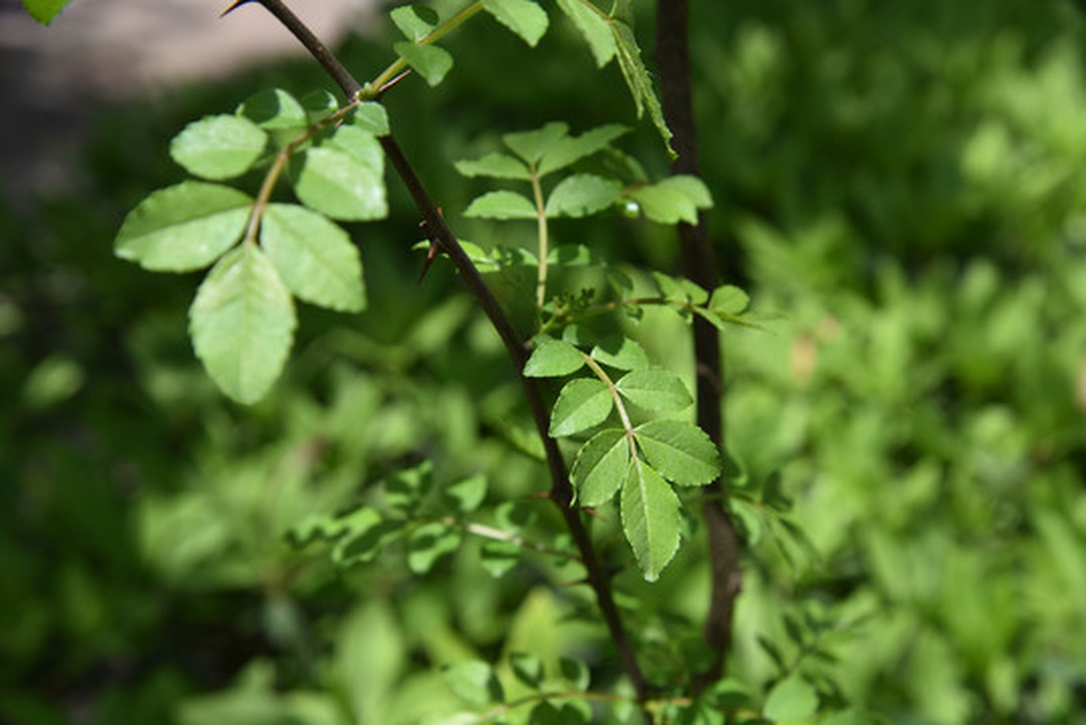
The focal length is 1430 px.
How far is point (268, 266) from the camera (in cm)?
28.4
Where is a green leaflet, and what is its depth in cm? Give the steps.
Position in the image: (242, 325)
Edges: (242, 246), (242, 401)
Apparent span = 401 - 246 = 155 px
Real span ≈ 3.0 cm
Distance = focal length · real span / apparent span = 1430 · 3.0 / 155 = 27.7 cm
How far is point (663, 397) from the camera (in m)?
0.33
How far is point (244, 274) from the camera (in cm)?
28.2
